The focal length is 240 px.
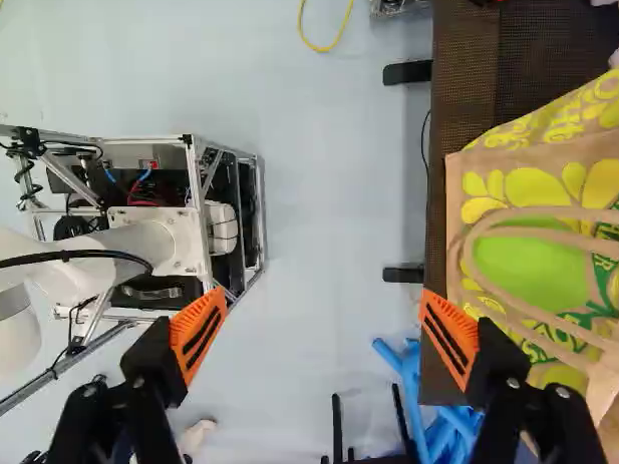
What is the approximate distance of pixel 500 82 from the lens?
446mm

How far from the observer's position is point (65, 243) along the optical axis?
0.434 meters

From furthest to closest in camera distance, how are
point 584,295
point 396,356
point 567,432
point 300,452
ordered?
point 300,452 → point 396,356 → point 584,295 → point 567,432

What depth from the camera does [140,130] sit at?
3.898 ft

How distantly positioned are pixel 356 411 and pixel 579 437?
5.100ft

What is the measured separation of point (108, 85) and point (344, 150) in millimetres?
1132

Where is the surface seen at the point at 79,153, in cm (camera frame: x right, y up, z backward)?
(-59.6, 20.3, -65.1)

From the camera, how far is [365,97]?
1.033 metres

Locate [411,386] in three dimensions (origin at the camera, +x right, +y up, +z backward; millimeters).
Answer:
(481, -727, -1055)

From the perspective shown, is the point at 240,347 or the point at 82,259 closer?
the point at 82,259

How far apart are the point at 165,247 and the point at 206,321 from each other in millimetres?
564

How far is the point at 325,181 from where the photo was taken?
1.113 meters

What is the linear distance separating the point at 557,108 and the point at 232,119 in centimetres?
111.7

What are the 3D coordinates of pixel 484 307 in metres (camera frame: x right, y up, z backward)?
(0.316, -0.136, -0.405)

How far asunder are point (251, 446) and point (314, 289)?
1138mm

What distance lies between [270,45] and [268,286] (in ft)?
3.564

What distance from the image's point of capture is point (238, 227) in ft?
2.636

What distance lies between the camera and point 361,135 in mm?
1060

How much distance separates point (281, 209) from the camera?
116.2 centimetres

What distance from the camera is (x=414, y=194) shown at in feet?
3.504

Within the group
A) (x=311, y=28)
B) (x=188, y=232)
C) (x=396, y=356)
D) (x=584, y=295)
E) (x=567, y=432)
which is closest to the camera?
(x=567, y=432)

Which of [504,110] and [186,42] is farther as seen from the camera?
[186,42]

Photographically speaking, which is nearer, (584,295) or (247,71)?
(584,295)
